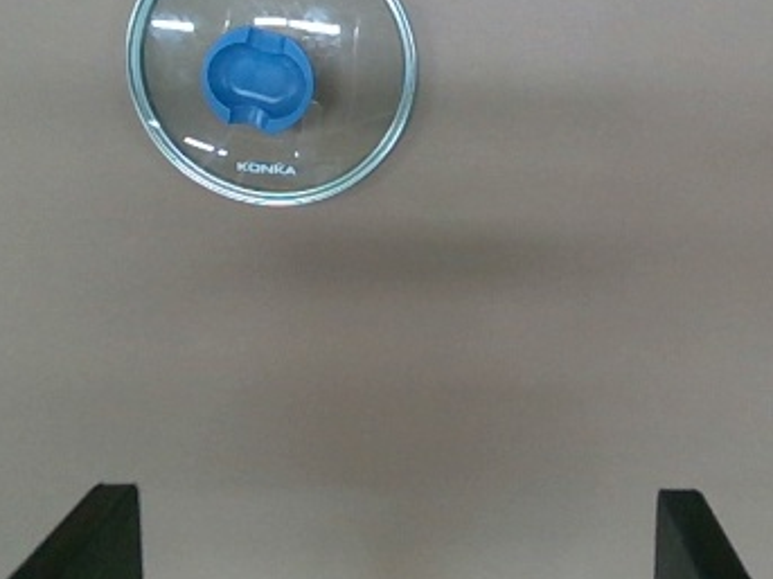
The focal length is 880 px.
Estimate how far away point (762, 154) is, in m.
0.56
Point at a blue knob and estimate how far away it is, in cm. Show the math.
Position in the image: (258, 79)
Endpoints: (206, 65), (313, 93)
Size in pixels = sqrt((313 - 206)^2 + (93 - 65)^2) = 111 px
Real size: about 5.9 cm
Distance from the camera = focal length * real size / size in pixels = 880 * 5.9 / 111 = 46.8 cm
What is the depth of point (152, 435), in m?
0.59
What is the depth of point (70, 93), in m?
0.53
